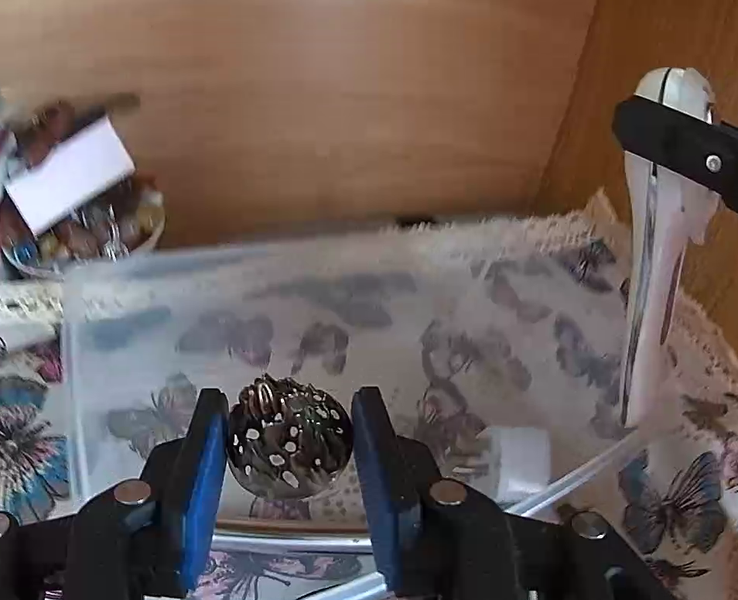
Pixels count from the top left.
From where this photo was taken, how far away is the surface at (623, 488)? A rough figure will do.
24 cm

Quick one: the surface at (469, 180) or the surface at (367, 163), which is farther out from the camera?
the surface at (469, 180)

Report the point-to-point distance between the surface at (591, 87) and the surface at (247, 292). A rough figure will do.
39 cm

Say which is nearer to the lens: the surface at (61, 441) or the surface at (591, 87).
the surface at (61, 441)

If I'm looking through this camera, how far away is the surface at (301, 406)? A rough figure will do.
11 cm

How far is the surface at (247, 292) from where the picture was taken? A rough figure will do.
30 cm

